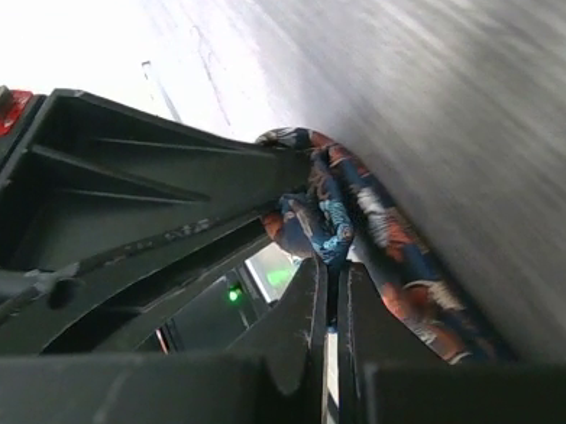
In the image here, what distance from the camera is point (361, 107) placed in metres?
0.15

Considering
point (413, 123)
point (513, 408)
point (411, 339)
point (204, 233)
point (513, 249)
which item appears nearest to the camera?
point (513, 408)

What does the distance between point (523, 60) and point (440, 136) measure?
0.111ft

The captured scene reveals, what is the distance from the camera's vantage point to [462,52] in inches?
4.07

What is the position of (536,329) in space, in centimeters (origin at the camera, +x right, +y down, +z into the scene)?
(5.3, 2.5, 11.3)

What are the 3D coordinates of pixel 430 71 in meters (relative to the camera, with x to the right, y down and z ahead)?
(0.031, -0.030, 0.116)

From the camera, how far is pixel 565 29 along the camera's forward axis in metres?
0.08

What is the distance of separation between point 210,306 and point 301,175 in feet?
0.98

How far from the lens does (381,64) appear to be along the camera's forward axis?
135mm

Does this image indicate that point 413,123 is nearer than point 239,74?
Yes

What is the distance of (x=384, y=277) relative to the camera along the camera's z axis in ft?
0.49

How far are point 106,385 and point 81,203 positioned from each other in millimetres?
143

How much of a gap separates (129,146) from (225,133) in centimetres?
17.4

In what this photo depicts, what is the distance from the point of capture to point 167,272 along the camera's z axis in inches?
6.88

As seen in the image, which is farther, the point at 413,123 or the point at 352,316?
the point at 413,123

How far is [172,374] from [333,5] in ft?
0.42

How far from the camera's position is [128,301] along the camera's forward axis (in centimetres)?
17.0

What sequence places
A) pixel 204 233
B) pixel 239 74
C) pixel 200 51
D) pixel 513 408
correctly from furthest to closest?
pixel 200 51, pixel 239 74, pixel 204 233, pixel 513 408

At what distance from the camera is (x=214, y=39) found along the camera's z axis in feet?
0.95

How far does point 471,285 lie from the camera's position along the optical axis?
0.13 meters

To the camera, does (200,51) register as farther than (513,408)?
Yes

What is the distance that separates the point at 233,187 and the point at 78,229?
4.4 centimetres

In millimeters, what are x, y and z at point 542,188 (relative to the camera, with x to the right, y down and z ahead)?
(46, -4, 96)
